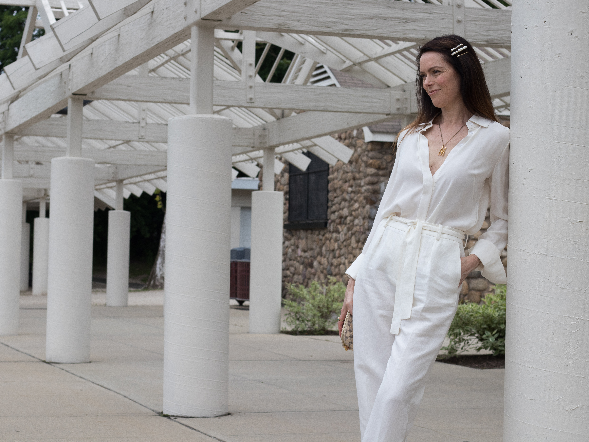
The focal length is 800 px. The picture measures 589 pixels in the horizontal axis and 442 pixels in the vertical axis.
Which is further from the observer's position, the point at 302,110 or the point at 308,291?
the point at 308,291

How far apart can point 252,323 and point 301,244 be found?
18.4 ft

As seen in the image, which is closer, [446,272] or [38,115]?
[446,272]

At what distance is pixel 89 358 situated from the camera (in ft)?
26.5

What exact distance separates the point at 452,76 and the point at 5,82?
6440mm

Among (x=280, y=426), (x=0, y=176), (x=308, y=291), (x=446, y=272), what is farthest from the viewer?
(x=0, y=176)

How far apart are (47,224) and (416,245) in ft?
61.4

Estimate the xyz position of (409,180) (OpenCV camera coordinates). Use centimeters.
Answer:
(37, -13, 257)

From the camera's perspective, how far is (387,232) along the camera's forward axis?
2611 mm

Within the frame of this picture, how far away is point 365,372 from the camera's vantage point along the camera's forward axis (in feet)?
8.66

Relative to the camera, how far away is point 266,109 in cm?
1101

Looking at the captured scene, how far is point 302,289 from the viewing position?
12.2m

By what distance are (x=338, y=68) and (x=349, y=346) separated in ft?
22.1

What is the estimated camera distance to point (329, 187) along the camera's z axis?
15881 mm

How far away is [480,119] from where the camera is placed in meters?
2.54

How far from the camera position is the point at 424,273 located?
2462 millimetres

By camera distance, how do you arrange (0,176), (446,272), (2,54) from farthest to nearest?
(2,54), (0,176), (446,272)

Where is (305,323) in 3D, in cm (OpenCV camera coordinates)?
(16, 150, 1171)

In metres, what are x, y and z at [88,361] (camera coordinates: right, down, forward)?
(-2.09, 1.42, 8.05)

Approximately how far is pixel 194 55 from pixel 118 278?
11.8 meters

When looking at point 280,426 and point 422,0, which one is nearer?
point 280,426

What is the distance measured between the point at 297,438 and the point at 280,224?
6716 mm

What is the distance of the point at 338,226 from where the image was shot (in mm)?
15453
